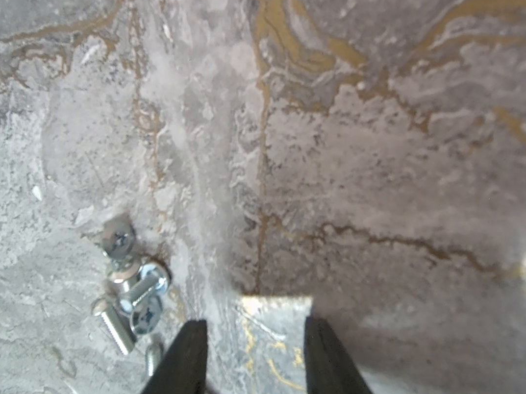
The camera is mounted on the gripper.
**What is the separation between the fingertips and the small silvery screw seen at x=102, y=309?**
Close to 7.4 cm.

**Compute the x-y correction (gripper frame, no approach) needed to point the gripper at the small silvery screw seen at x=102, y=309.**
Move the gripper 6.3 cm to the left and 2.5 cm down.

